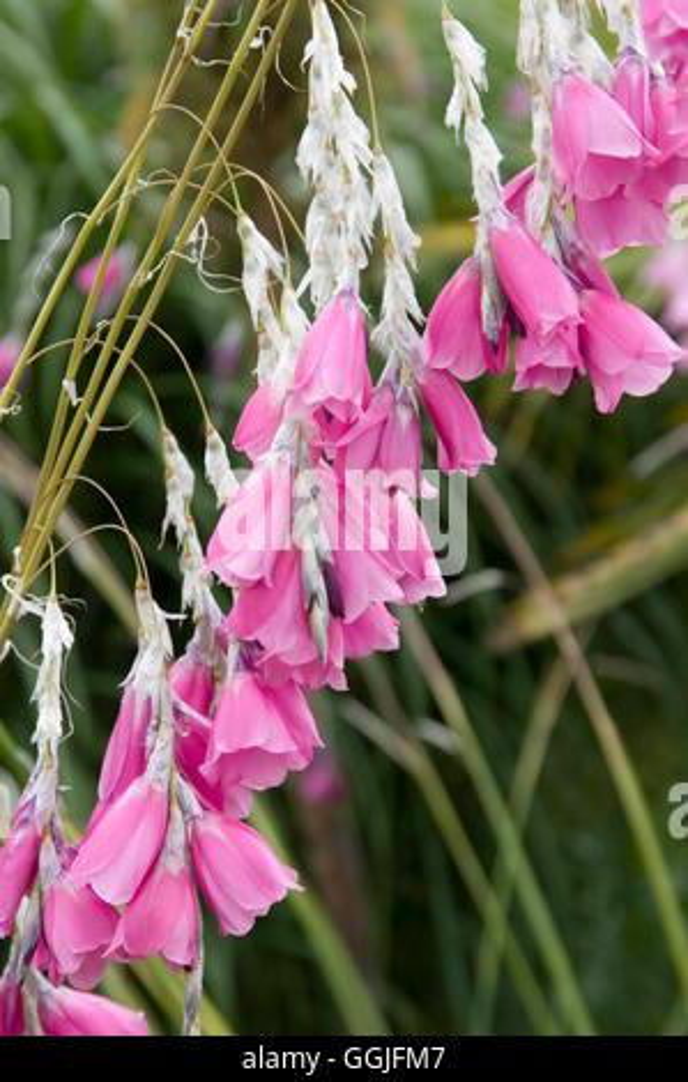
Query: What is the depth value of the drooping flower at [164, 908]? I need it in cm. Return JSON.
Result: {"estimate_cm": 70.6}
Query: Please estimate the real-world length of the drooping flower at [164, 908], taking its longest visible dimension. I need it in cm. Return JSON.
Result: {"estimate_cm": 3.5}
